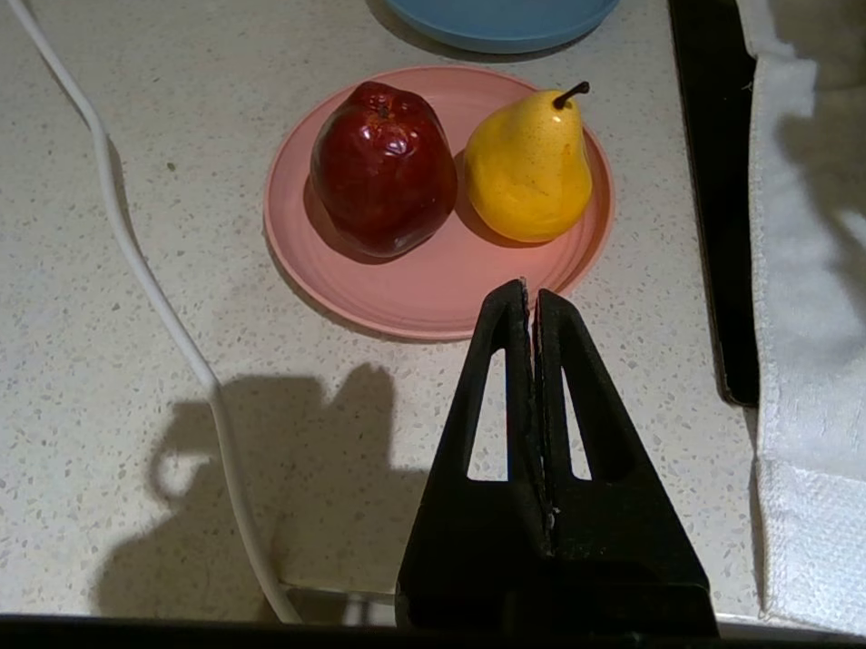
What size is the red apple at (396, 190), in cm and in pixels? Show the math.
Actual span ≈ 7.7 cm
Edge pixels: (347, 100), (423, 241)
Apparent span = sqrt((423 - 347)^2 + (241 - 100)^2) = 160 px
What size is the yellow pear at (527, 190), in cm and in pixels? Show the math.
Actual span ≈ 7.5 cm
Edge pixels: (525, 97), (529, 241)
Apparent span = sqrt((529 - 525)^2 + (241 - 97)^2) = 144 px
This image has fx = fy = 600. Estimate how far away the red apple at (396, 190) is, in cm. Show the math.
Distance from the camera = focal length * actual span / apparent span = 600 * 7.7 / 160 = 28.9 cm
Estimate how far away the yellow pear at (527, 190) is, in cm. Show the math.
Distance from the camera = focal length * actual span / apparent span = 600 * 7.5 / 144 = 31.2 cm
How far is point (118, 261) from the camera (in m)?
0.33
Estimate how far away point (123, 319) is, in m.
0.31
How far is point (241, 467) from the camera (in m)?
0.28
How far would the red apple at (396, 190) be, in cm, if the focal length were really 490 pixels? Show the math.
Distance from the camera = focal length * actual span / apparent span = 490 * 7.7 / 160 = 23.6 cm
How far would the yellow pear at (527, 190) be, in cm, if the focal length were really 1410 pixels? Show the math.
Distance from the camera = focal length * actual span / apparent span = 1410 * 7.5 / 144 = 73.4 cm
